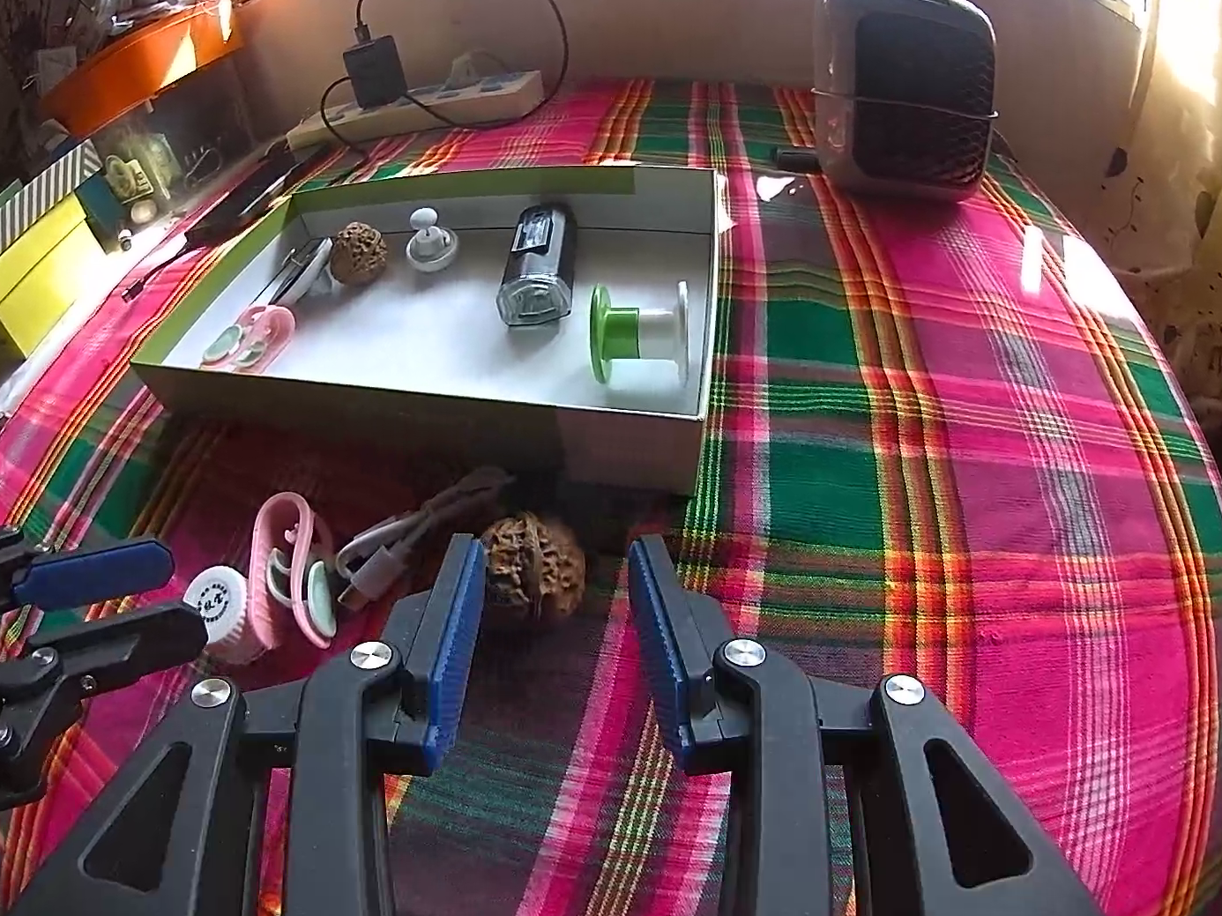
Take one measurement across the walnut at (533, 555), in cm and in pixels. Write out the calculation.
Real size ≈ 2.8 cm
Edges: (531, 513), (537, 624)
Size in pixels = √((537 - 531)² + (624 - 513)²) = 111 px
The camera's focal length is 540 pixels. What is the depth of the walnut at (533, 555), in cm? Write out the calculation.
Distance from the camera = focal length × real size / size in pixels = 540 × 2.8 / 111 = 13.6 cm
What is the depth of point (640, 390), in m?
0.183
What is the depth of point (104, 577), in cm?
12.0
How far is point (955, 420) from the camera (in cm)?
15.4
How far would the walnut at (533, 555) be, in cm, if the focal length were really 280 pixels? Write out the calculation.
Distance from the camera = focal length × real size / size in pixels = 280 × 2.8 / 111 = 7.1 cm
